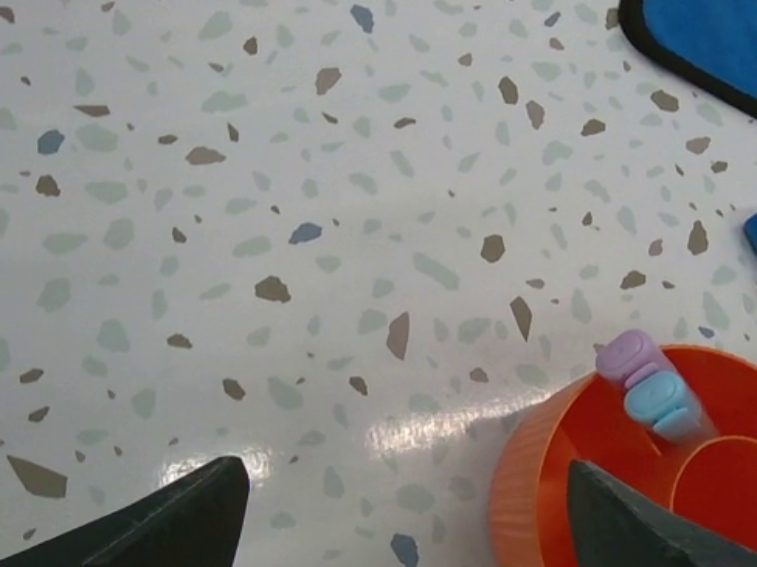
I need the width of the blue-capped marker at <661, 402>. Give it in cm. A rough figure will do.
~2 cm
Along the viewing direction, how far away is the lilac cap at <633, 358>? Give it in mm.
~228 mm
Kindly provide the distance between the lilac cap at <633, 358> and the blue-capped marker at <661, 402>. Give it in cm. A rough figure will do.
~2 cm
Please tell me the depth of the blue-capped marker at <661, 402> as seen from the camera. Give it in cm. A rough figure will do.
~22 cm
